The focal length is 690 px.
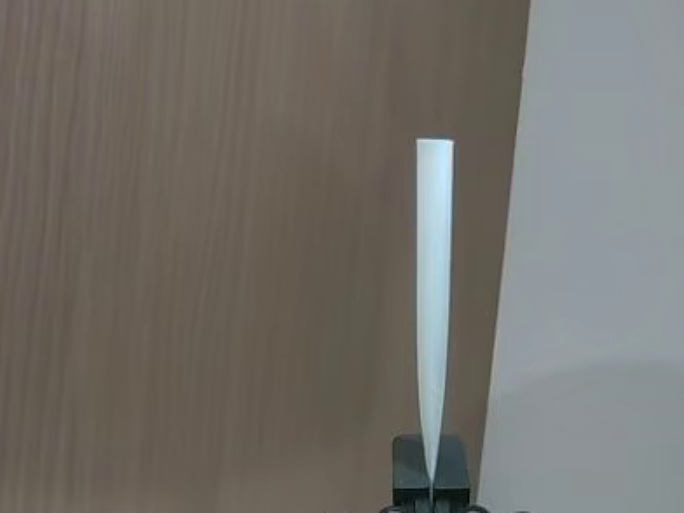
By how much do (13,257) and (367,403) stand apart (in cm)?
30.5

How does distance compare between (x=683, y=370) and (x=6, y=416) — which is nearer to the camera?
(x=6, y=416)

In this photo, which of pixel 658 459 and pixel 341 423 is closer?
pixel 341 423

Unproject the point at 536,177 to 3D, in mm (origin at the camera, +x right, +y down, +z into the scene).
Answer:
(207, -84, 725)

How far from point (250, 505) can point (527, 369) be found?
1.323 ft

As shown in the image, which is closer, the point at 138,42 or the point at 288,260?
the point at 138,42

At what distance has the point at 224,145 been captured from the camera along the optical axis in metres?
0.382

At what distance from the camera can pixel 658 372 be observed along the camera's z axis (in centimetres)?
66.5

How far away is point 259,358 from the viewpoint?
42.1 centimetres

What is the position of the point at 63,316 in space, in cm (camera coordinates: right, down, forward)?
(-12.1, 2.7, 31.1)

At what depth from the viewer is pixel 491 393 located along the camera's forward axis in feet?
2.476

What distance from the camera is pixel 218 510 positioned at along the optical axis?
1.326 feet

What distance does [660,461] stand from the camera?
26.17 inches

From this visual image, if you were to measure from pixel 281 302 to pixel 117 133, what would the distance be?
150mm

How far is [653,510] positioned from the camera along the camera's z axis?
66.8 cm

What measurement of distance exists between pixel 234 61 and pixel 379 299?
216mm

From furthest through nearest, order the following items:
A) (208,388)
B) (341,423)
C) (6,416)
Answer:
(341,423)
(208,388)
(6,416)

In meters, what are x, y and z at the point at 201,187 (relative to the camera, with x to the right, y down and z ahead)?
(-0.073, -0.035, 0.372)

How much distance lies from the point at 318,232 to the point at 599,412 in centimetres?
41.3

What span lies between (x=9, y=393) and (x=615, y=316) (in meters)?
0.574

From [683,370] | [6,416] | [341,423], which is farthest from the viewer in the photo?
[683,370]

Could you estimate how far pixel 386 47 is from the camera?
500 mm

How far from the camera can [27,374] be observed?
0.982ft
